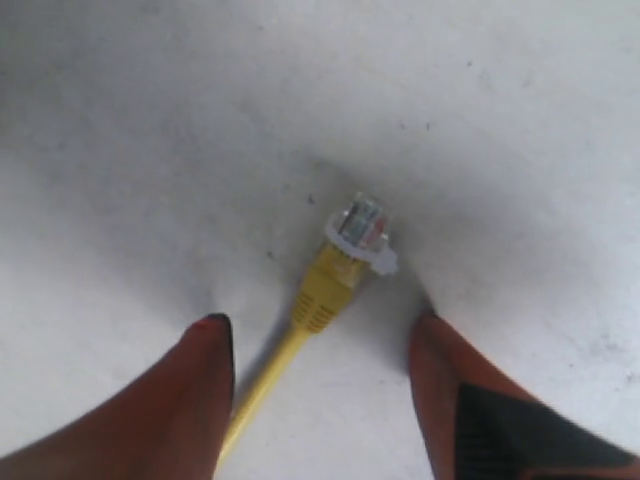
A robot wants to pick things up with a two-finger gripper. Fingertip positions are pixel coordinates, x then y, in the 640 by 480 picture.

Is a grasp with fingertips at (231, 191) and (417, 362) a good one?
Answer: Yes

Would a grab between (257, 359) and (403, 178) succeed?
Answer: No

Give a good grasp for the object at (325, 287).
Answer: [[251, 226], [461, 279]]

